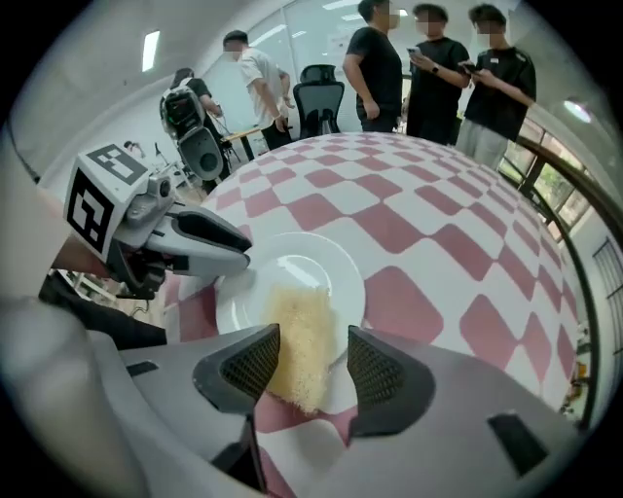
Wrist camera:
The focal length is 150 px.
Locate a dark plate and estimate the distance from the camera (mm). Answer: no dark plate visible
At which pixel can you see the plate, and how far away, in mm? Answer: <298, 256>, 172 mm
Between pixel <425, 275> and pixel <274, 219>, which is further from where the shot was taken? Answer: pixel <274, 219>
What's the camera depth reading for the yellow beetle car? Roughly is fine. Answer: not in view
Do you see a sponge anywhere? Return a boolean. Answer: true
